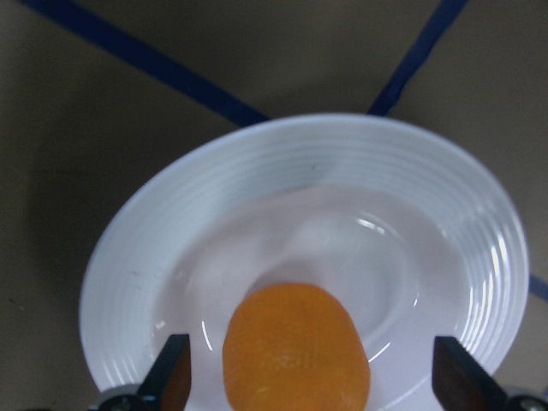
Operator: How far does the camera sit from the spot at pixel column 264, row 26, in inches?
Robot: 7.1 inches
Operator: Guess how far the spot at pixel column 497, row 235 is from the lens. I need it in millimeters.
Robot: 207 millimeters
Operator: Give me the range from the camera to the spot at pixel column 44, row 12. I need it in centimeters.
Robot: 16.8 centimeters
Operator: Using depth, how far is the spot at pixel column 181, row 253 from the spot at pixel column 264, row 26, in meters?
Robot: 0.116 meters
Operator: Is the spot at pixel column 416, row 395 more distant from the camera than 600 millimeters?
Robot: nope
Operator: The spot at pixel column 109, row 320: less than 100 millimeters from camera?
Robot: nope
